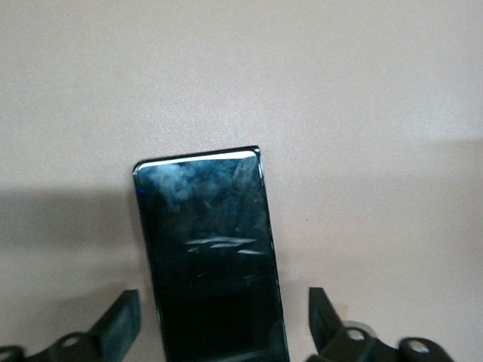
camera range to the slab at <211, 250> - 17 centimetres
